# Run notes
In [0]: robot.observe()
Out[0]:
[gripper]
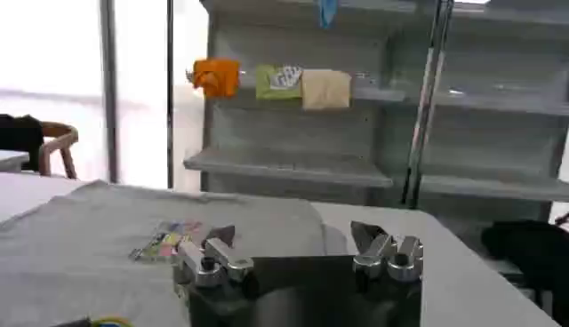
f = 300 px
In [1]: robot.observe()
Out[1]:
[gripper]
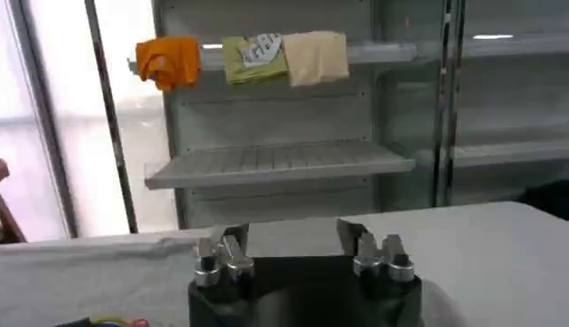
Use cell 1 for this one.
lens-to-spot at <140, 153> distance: 5 feet
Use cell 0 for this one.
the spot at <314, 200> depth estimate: 5 feet
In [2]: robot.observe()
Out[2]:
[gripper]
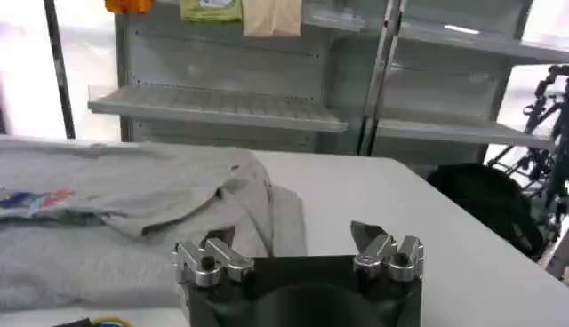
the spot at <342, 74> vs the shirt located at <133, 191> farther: The spot at <342, 74>
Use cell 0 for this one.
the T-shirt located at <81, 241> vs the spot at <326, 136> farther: The spot at <326, 136>
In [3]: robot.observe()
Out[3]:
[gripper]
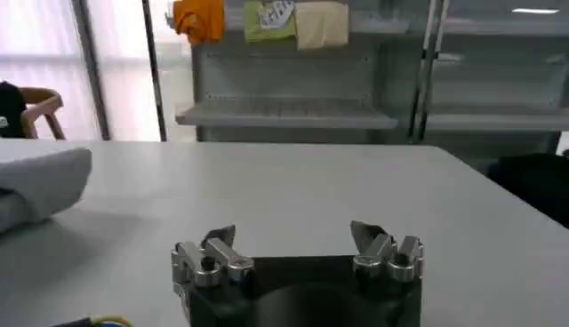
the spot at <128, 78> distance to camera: 6 feet
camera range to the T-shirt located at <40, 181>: 1 foot
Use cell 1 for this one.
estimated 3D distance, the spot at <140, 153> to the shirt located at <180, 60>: 3 feet
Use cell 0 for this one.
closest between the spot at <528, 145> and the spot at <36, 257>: The spot at <36, 257>
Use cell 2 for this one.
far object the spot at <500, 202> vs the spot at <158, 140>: The spot at <158, 140>
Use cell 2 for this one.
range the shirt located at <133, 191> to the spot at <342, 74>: 4 feet
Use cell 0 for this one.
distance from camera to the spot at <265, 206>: 2 feet
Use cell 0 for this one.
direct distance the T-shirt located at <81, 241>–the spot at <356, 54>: 5 feet
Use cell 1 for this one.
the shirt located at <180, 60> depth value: 3 feet
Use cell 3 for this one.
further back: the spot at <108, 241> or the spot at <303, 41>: The spot at <303, 41>
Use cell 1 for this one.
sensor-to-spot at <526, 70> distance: 4 feet
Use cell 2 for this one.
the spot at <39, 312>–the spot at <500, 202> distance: 5 feet
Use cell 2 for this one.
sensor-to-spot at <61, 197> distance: 1 foot
